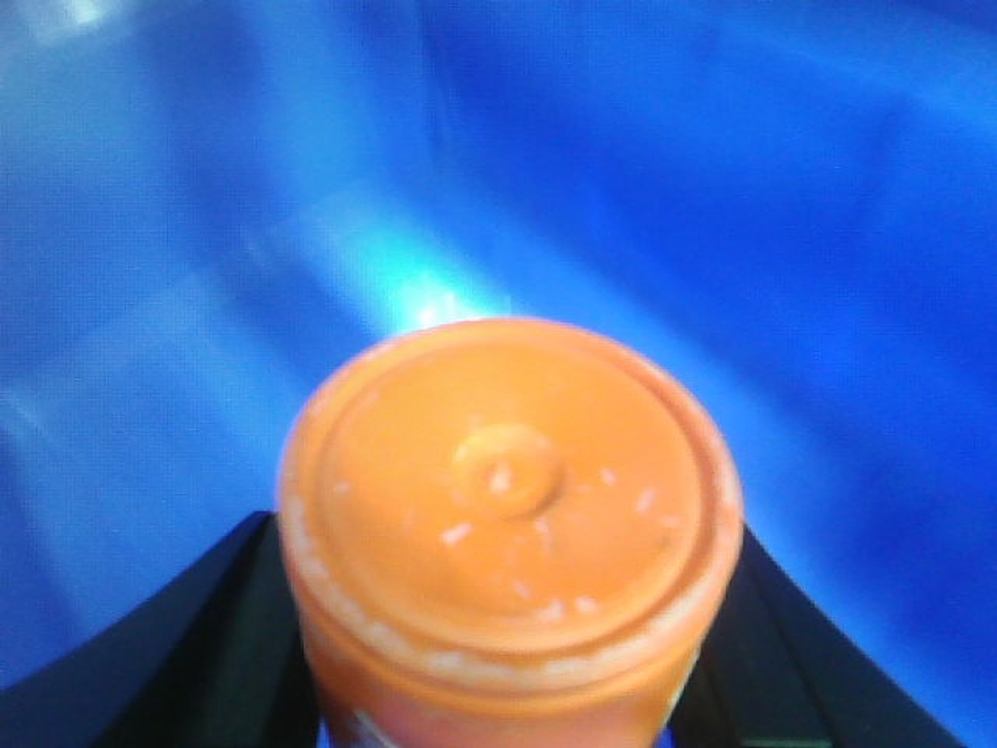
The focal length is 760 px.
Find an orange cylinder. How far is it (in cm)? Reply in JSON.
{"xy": [510, 513], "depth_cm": 7.7}
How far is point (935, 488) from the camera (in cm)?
28.9
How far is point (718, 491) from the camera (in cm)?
7.9
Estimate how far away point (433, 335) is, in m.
0.093
